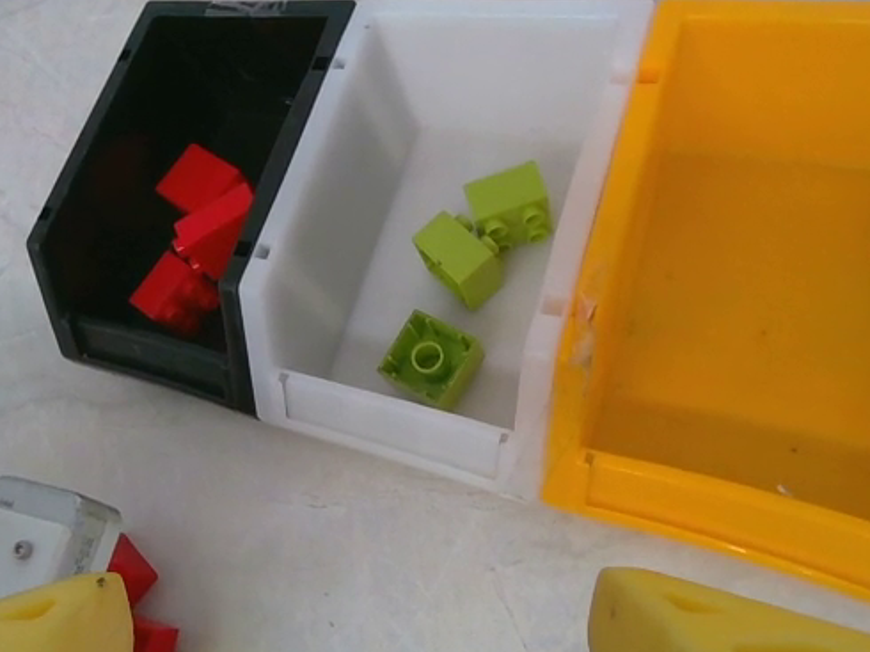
How far would the fingers have to move in a straight line to touch the black bin at column 80, row 230 (cm)?
28.6 centimetres

